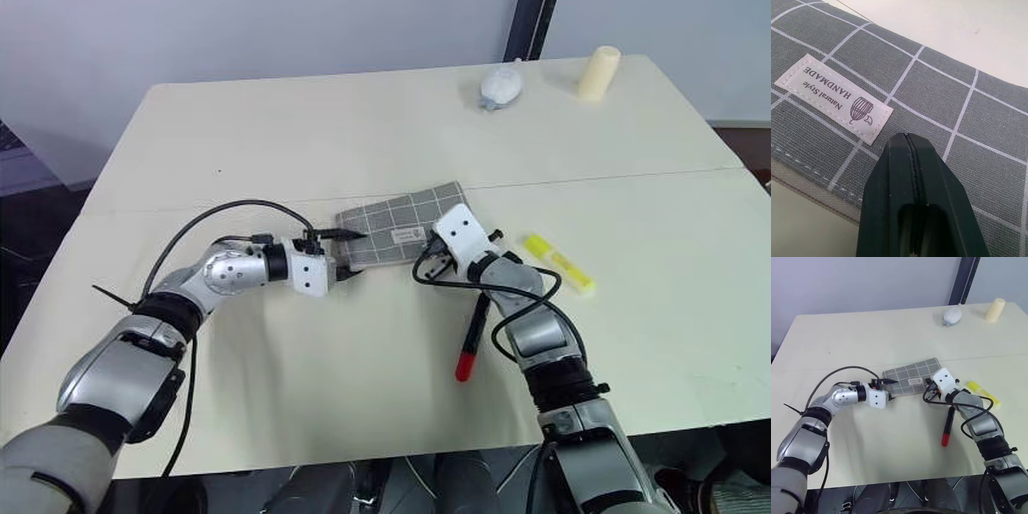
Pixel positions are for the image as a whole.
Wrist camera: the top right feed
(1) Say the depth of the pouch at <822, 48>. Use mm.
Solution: 118
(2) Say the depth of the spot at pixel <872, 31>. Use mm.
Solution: 138
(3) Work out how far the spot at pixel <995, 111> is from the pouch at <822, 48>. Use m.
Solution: 0.108
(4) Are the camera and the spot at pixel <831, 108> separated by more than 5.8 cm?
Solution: Yep
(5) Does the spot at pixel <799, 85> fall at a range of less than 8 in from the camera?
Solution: Yep
